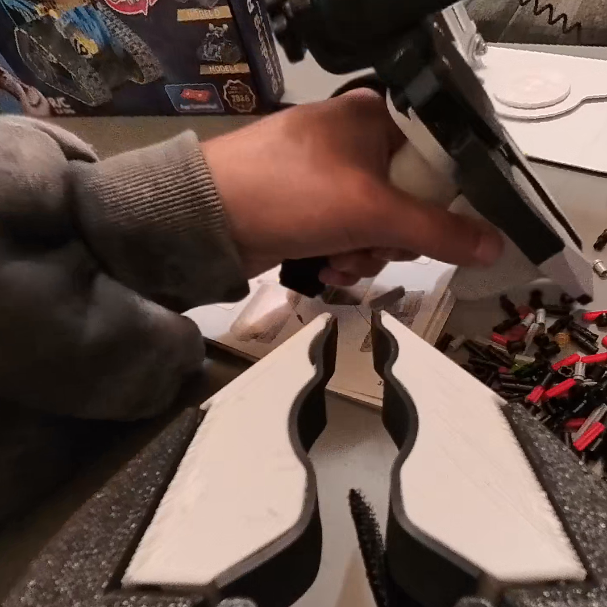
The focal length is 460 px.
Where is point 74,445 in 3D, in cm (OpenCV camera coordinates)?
(-11.0, 7.3, 23.4)

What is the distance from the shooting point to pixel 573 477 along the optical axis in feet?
0.227

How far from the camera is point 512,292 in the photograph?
260 millimetres

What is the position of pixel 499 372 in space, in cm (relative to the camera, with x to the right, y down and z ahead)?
(10.1, 3.7, 22.0)

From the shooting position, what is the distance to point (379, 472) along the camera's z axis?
0.668ft

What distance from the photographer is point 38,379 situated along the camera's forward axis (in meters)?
0.185

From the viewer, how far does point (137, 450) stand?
0.242 m

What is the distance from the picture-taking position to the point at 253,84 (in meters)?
0.455

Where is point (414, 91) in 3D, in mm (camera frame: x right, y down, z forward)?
(40, -72, 167)

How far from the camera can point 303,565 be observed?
6.9 centimetres

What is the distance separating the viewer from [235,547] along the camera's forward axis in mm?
65

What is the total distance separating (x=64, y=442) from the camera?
22.4 cm
